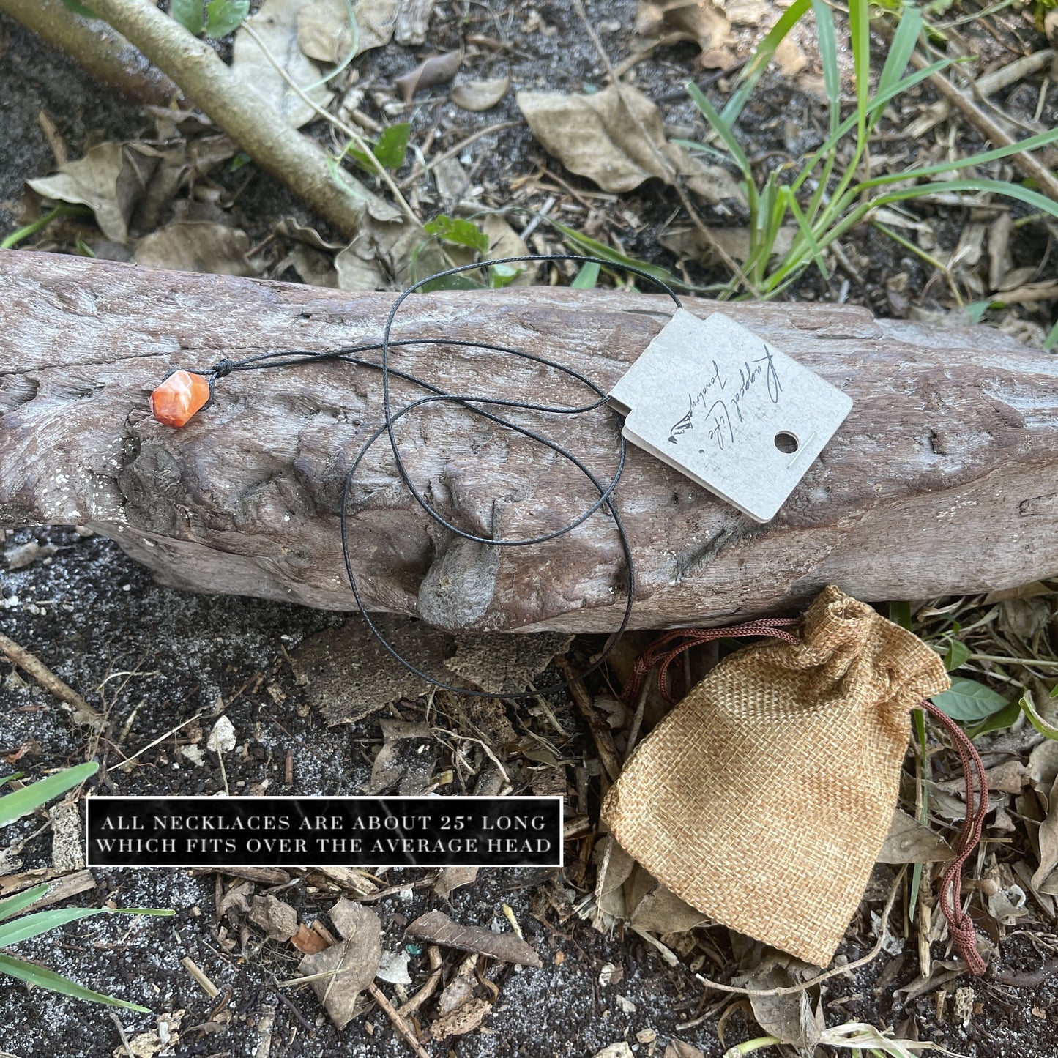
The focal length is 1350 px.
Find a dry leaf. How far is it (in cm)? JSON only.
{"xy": [619, 140], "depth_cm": 58.6}
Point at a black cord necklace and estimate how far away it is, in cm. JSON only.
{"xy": [477, 411], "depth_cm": 41.9}
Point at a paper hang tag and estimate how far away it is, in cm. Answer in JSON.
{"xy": [728, 411], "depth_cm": 42.2}
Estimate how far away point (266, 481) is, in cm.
40.8
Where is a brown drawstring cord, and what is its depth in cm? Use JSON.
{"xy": [955, 731], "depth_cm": 45.2}
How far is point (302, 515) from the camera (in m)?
0.409
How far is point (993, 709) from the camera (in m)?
0.485
